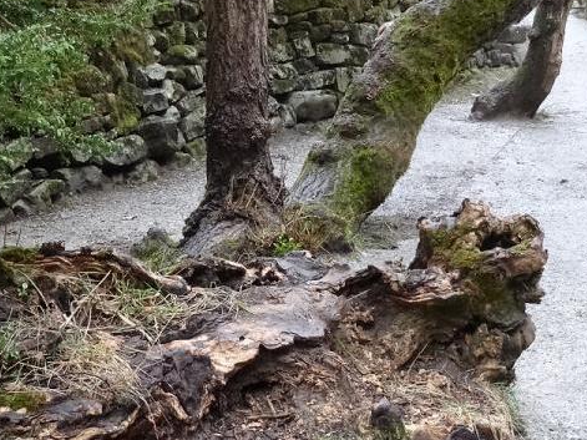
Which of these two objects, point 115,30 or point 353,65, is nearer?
point 115,30

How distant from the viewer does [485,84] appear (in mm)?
12760

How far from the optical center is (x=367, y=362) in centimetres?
293

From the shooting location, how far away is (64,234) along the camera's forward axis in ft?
19.2

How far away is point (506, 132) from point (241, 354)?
721cm

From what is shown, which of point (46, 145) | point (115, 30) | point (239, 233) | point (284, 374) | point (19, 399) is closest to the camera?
point (19, 399)

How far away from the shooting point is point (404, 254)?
211 inches

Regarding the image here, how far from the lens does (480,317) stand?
123 inches

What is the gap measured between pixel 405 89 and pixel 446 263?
2.98 meters

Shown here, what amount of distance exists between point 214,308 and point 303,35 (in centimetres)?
705

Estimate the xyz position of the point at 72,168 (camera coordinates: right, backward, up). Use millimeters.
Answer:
(-1642, -6764, 380)

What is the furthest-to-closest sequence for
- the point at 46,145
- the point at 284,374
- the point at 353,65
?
the point at 353,65 → the point at 46,145 → the point at 284,374

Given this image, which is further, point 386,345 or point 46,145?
point 46,145

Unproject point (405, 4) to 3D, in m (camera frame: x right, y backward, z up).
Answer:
(1.37, -11.51, 2.66)

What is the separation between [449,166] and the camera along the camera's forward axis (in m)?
7.88

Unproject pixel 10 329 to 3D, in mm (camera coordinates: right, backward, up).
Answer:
(-764, -2447, -296)

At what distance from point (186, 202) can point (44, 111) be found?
12.3 ft

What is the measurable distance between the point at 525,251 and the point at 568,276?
7.13 ft

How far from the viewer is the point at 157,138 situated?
24.6 ft

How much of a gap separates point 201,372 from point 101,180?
472cm

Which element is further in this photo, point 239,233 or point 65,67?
point 239,233

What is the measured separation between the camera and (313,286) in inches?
122

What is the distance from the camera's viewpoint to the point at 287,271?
3.26 meters
